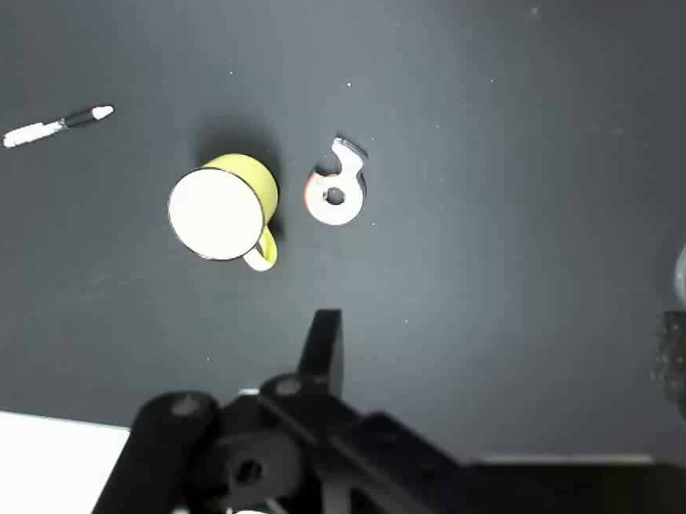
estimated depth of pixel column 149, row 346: 75.7 cm
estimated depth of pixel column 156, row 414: 10.7 cm
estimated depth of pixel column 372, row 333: 70.4 cm
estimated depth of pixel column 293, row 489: 11.7 cm
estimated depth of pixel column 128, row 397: 79.6 cm
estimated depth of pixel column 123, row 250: 70.6 cm
